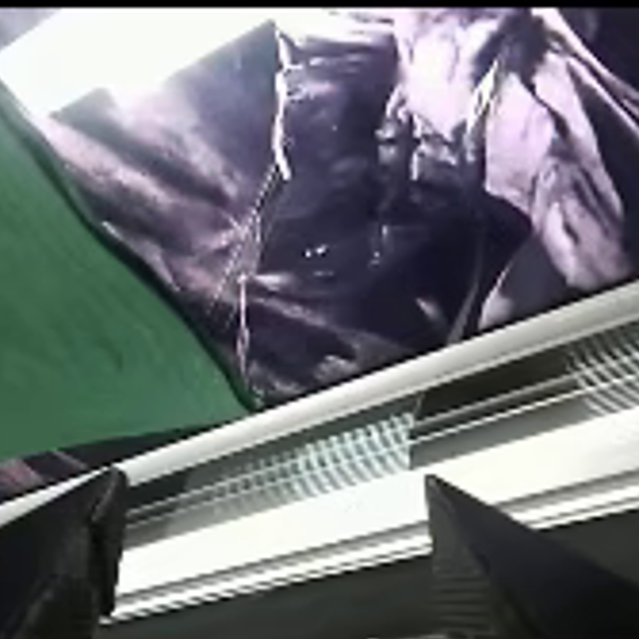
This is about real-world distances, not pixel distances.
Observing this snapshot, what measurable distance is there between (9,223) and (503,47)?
0.162m

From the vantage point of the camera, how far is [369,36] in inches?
9.22

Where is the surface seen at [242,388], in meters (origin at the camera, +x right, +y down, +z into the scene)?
(-0.028, 0.025, 0.315)

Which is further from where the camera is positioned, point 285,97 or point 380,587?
point 380,587

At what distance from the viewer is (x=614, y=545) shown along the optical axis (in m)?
0.300

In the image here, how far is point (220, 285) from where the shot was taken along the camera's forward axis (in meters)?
0.289

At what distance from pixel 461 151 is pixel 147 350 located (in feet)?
0.429

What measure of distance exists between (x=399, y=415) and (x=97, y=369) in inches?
4.40

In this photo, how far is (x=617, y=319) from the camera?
272 millimetres

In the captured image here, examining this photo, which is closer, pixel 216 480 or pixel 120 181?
pixel 120 181

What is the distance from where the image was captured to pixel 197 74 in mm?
247

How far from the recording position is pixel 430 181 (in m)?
0.256

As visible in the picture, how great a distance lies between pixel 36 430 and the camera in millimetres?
346

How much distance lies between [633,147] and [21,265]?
0.194 m

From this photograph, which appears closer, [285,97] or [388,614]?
[285,97]

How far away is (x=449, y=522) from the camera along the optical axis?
147 mm

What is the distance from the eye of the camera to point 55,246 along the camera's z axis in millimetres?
290

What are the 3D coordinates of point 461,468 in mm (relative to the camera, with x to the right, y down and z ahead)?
(50, 53, 315)

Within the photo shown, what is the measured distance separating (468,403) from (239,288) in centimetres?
8.7

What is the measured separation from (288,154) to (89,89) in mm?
60

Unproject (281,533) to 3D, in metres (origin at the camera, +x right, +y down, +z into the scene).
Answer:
(-0.016, 0.088, 0.355)
